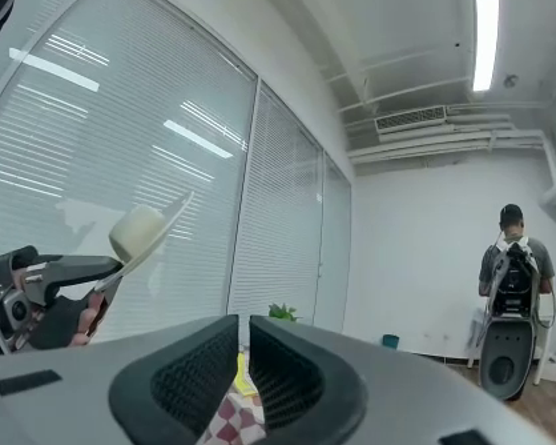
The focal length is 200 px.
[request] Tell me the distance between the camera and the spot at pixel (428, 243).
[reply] That's 256 cm.
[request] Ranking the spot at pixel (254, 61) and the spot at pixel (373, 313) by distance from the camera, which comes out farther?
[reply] The spot at pixel (373, 313) is the farther one.
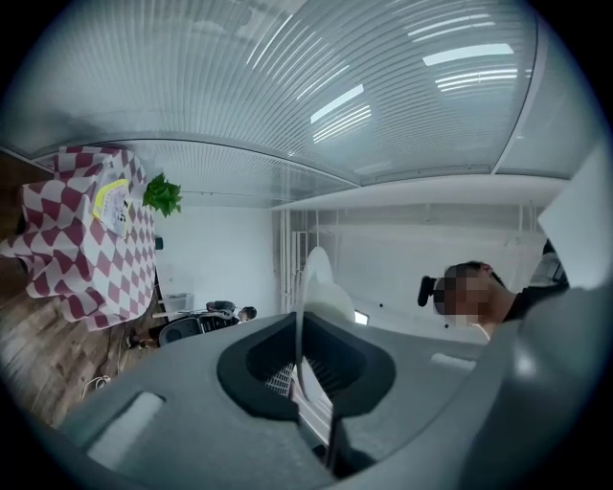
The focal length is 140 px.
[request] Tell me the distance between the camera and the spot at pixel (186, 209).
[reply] That's 228 cm.
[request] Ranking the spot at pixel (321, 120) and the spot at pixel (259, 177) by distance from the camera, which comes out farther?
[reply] The spot at pixel (259, 177) is the farther one.
